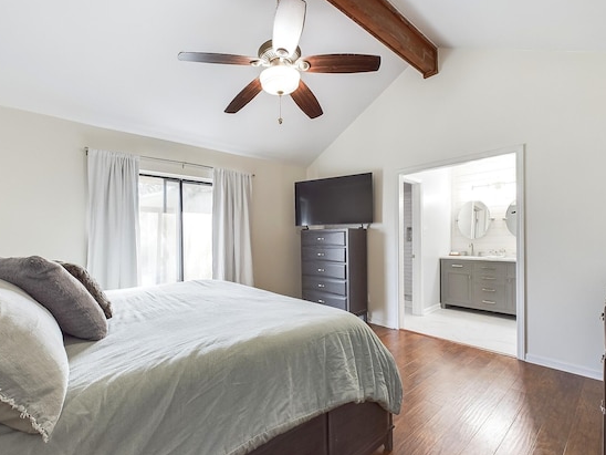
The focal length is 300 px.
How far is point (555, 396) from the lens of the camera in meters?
2.27

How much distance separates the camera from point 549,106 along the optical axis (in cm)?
281

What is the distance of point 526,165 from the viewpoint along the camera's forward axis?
2.92 metres

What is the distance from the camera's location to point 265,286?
432cm

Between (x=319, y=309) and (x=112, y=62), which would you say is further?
(x=112, y=62)

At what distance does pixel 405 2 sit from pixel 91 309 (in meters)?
3.04

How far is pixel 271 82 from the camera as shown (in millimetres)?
1931

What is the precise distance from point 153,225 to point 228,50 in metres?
1.95

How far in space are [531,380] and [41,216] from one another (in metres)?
4.33

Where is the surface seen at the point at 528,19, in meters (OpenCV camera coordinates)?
(1.62, -1.50, 2.37)

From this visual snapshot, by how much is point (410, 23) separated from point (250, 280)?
3218mm

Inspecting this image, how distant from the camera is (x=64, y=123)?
2.66 m

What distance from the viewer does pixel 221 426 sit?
0.96 m

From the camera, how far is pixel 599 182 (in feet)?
8.48

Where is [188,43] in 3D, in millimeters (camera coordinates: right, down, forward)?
(-943, -1490, 2466)

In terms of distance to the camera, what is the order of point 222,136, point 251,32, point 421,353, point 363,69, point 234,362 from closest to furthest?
point 234,362, point 363,69, point 251,32, point 421,353, point 222,136

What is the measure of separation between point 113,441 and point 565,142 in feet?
11.8

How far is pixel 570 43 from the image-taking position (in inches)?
101

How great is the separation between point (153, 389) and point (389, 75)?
390cm

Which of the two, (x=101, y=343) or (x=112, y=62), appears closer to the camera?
(x=101, y=343)

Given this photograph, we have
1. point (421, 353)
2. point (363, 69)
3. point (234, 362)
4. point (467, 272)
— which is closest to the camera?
point (234, 362)

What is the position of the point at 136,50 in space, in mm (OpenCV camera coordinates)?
(-1326, -1395, 2365)

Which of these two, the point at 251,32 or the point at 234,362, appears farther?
the point at 251,32
